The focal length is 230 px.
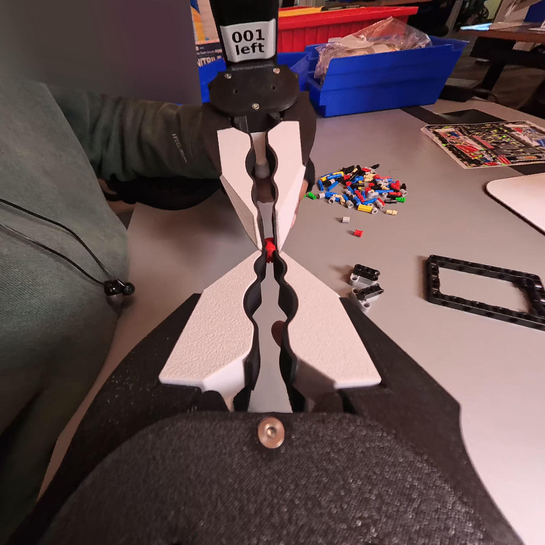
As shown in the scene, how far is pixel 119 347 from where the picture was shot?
0.199 metres

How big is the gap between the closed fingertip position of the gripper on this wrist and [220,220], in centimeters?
17.5

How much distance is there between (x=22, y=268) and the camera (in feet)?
0.474

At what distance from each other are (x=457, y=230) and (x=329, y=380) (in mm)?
289

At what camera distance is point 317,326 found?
0.081 metres

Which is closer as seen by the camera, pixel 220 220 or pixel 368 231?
pixel 368 231

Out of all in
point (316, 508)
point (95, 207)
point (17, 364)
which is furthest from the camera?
point (95, 207)

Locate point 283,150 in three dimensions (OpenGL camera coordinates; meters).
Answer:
(0.008, 0.090, -0.169)

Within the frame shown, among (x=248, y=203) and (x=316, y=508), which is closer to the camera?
(x=316, y=508)

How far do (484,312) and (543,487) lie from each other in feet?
0.359

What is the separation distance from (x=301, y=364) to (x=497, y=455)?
0.537 ft

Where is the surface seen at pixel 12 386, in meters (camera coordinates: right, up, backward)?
(-0.156, -0.068, -0.137)

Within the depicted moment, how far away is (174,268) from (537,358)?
32.3 centimetres

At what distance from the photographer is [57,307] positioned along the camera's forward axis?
6.30 inches

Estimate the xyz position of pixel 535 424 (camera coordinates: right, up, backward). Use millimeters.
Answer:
(166, -96, -144)

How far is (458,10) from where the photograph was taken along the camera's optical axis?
3.519 m

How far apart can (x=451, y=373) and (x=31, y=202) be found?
13.05 inches

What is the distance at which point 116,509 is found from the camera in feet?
0.130

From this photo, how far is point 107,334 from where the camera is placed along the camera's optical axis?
0.201 meters

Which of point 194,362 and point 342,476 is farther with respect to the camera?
point 194,362

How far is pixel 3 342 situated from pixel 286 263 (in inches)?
6.66

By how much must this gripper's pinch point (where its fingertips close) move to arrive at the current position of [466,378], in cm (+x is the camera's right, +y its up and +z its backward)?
(13.9, -9.0, -1.1)

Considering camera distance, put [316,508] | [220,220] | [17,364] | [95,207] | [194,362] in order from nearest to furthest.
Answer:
1. [316,508]
2. [194,362]
3. [17,364]
4. [95,207]
5. [220,220]

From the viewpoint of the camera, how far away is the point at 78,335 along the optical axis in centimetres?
17.4

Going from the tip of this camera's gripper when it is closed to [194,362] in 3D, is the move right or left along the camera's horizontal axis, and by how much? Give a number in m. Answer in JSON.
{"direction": "left", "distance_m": 0.023}

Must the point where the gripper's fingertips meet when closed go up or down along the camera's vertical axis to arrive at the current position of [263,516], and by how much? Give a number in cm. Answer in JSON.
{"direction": "down", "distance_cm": 5.6}

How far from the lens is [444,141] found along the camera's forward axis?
0.406m
